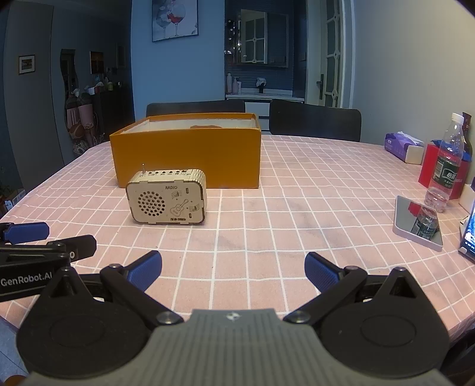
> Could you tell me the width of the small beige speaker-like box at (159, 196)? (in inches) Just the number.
2.9
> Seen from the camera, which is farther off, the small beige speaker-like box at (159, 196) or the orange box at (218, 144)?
orange box
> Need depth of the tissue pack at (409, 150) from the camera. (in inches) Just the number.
22.7
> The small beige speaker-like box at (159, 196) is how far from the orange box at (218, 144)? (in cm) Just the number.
13.8
